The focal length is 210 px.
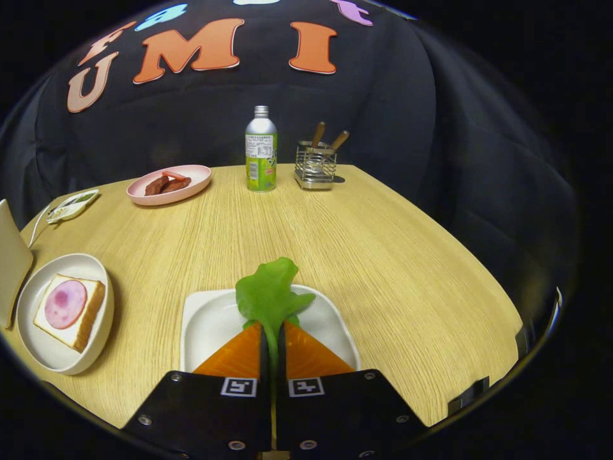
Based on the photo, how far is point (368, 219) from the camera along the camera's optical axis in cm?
37.3

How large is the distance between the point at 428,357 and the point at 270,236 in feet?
0.881

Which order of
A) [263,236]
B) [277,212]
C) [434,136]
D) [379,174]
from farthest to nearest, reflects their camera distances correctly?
[379,174]
[434,136]
[277,212]
[263,236]

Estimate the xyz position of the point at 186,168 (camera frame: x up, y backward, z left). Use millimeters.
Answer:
(197, -480, 317)

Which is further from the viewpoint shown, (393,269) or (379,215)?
(379,215)

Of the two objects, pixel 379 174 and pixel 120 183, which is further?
pixel 379 174

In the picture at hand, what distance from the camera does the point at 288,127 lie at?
2.040 feet

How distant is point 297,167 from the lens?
48.3 centimetres

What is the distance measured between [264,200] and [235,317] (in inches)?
11.46

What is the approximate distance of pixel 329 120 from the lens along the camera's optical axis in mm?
632

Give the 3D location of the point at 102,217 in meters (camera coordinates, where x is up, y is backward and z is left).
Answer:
(0.040, -0.293, 0.439)

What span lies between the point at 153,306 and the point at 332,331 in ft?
0.587

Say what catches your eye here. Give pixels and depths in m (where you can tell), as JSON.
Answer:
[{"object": "white square tray", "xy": [204, 323], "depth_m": 0.151}, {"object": "small white dish", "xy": [71, 206]}, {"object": "wire holder", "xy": [315, 167]}, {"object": "pink plate", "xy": [192, 176], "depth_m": 0.474}, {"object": "green-and-white bottle", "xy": [262, 153], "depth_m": 0.378}, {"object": "wooden tabletop", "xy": [371, 255], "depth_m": 0.279}]

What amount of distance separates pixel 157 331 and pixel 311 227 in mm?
266

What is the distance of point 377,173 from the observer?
2.430 feet

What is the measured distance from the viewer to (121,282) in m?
0.171

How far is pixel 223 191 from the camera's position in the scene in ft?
1.421

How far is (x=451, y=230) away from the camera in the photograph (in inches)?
25.58
